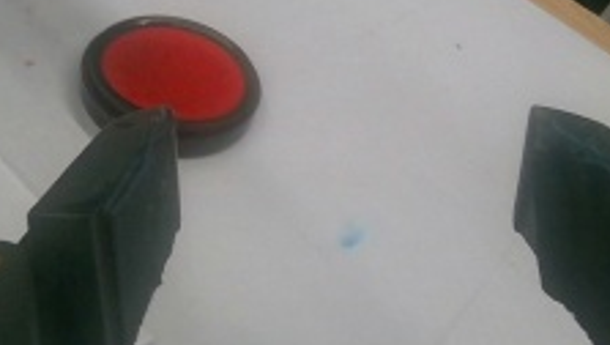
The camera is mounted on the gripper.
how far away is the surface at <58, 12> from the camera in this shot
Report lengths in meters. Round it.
0.25 meters
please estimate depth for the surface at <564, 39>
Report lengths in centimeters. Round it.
38 centimeters
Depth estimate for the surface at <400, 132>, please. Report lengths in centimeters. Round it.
27 centimeters
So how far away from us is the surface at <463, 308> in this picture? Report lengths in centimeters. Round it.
21 centimeters
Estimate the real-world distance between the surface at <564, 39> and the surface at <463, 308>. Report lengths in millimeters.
238 millimeters
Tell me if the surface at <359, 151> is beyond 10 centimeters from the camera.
yes
